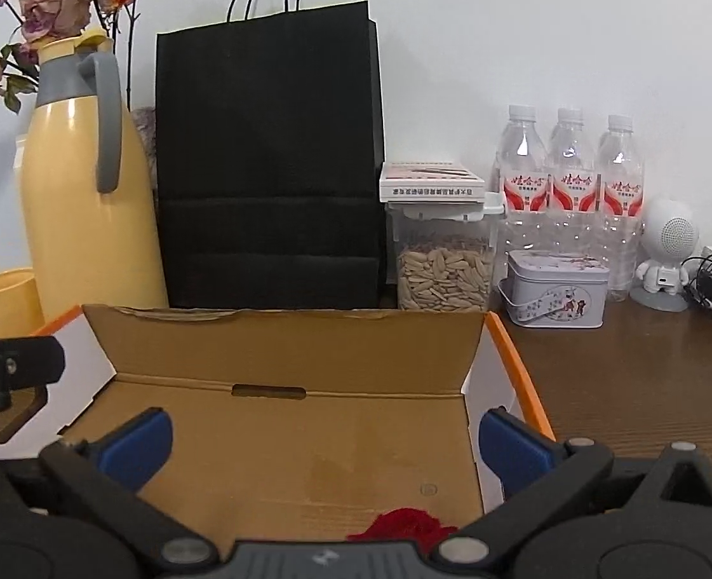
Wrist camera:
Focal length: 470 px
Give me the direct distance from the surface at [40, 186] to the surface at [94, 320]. 14.1 cm
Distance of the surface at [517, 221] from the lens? 51.3 cm
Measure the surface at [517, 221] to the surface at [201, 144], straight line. 36.4 cm
